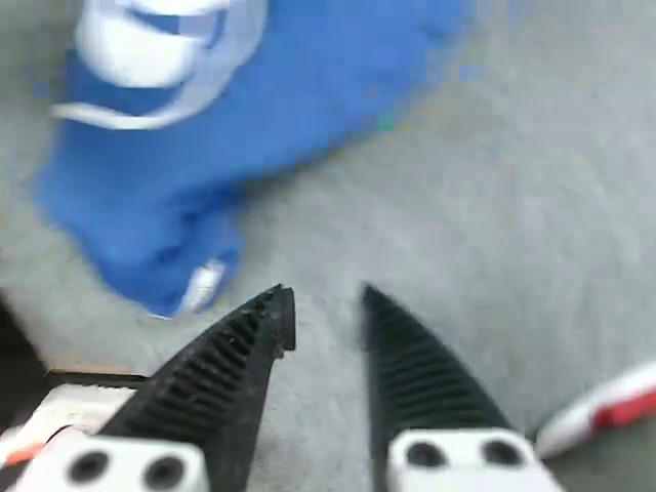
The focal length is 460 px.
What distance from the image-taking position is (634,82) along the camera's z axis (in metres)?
0.232

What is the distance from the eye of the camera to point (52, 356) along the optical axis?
0.243 metres

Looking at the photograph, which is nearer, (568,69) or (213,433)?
(213,433)

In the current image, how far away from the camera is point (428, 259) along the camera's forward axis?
0.812 feet

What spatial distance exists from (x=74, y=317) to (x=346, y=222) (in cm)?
14.7

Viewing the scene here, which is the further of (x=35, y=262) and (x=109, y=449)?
(x=35, y=262)

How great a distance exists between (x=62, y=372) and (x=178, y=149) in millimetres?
136

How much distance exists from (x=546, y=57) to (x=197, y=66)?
0.165 meters

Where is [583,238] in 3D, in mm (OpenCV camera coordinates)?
(141, -1, 252)

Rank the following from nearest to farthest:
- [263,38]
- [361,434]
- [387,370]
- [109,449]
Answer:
[109,449] → [387,370] → [263,38] → [361,434]

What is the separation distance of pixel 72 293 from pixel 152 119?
0.098 metres

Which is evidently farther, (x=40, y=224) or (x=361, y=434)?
(x=361, y=434)

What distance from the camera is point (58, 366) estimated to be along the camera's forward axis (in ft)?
0.802

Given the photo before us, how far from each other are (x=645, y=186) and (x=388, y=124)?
0.143 metres

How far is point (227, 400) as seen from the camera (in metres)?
0.093

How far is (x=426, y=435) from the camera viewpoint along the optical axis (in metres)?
0.079

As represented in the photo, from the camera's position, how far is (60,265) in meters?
0.231

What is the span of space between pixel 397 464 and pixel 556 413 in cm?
25.2

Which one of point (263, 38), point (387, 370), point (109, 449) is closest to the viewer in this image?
point (109, 449)

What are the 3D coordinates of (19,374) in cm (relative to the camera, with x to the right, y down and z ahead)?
(-15.1, 6.8, 23.3)

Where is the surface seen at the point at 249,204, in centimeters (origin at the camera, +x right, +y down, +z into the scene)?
(-3.6, -1.7, 23.2)

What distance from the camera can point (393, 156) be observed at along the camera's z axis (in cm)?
23.1

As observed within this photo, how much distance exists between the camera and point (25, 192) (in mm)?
220
